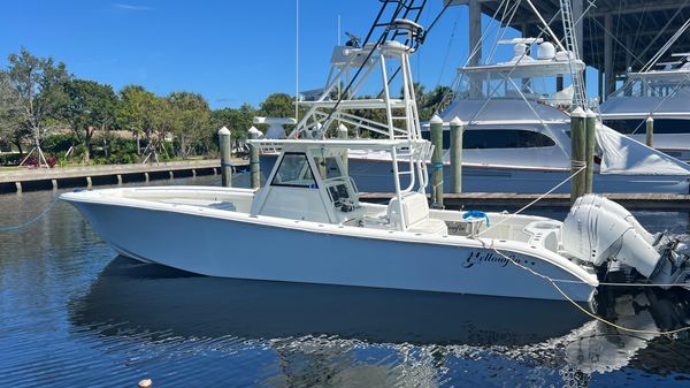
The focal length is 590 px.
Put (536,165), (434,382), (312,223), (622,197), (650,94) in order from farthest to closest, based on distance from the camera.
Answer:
(650,94) → (536,165) → (622,197) → (312,223) → (434,382)

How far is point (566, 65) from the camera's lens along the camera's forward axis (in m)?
19.5

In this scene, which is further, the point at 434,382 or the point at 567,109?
the point at 567,109

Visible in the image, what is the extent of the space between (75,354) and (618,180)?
51.4 feet

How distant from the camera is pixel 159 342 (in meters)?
7.48

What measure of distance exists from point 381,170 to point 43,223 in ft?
34.4

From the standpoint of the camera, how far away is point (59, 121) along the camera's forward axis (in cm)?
4638

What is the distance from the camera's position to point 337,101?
9.45 metres

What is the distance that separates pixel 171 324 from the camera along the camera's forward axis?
8141mm

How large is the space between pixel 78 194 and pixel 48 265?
6.84 feet

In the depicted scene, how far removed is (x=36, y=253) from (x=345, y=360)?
29.5ft

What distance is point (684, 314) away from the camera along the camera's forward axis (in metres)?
8.25

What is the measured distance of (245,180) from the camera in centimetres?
3103

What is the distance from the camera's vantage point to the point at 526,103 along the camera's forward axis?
19453 millimetres

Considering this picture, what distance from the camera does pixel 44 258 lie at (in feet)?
40.4

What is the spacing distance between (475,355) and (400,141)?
3492 millimetres

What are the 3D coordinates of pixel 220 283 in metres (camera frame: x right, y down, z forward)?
(-2.08, 1.49, 9.74)

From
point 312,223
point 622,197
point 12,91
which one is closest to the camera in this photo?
point 312,223

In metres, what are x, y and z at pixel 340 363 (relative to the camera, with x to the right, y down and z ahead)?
(-0.05, 1.97, 6.82)

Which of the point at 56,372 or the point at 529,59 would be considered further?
the point at 529,59

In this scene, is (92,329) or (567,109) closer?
(92,329)

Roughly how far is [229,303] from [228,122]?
53.0 meters

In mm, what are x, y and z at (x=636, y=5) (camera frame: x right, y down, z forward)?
(16905, -10937, 33938)
